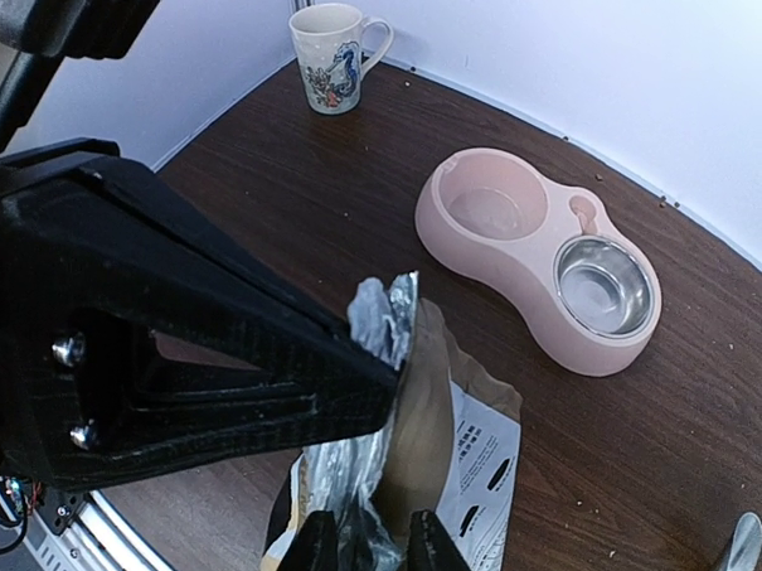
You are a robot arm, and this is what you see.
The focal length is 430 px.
* **the pink double bowl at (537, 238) left/right of gripper:** right
* **the pink double bowl ahead of fingertips along the gripper's pointing direction:** 33.6 cm
